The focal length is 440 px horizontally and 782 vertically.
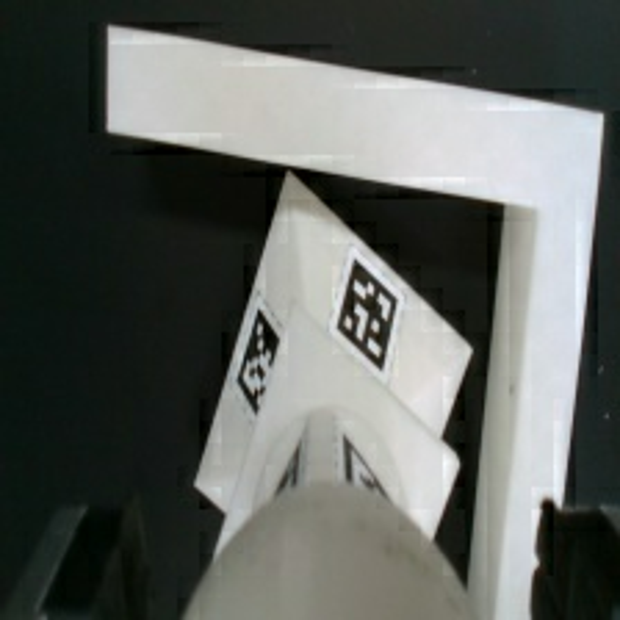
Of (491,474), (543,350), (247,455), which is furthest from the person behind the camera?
(491,474)

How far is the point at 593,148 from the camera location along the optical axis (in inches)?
5.81

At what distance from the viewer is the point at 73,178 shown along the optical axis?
18.4 cm

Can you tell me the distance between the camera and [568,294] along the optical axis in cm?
15.3

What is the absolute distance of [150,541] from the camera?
0.651ft

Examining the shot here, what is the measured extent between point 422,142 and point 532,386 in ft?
0.209

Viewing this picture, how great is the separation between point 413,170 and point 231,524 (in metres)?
0.087

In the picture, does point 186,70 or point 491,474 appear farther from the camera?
point 491,474

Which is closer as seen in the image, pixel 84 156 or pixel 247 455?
pixel 247 455

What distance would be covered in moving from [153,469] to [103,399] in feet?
0.090

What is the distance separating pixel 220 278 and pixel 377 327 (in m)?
0.068

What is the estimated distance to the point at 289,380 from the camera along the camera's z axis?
0.123 meters

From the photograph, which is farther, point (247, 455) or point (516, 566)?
point (516, 566)

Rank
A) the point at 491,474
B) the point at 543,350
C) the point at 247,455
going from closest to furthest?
the point at 247,455, the point at 543,350, the point at 491,474

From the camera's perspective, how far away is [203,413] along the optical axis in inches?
7.54

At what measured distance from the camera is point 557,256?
0.151m

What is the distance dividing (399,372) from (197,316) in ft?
0.283

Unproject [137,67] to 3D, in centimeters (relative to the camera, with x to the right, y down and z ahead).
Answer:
(-5.9, -4.5, 14.7)

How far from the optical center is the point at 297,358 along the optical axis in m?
0.123

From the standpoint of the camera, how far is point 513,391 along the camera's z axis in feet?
0.531

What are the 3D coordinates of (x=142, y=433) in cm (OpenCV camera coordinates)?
(-7.6, 3.2, 19.4)

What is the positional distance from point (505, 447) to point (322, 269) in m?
0.079

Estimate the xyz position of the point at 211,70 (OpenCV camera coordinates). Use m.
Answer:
(-0.034, -0.044, 0.146)
